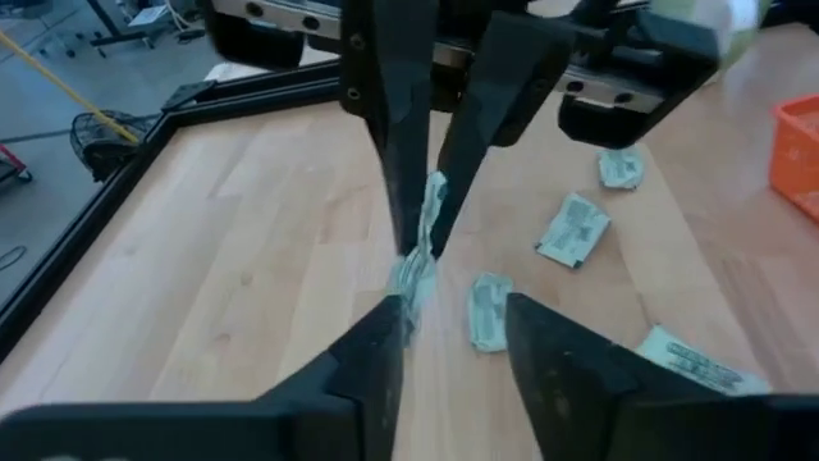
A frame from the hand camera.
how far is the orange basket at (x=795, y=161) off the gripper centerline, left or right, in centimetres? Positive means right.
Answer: 23.3
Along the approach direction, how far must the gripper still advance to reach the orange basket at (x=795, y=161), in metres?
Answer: 0.166
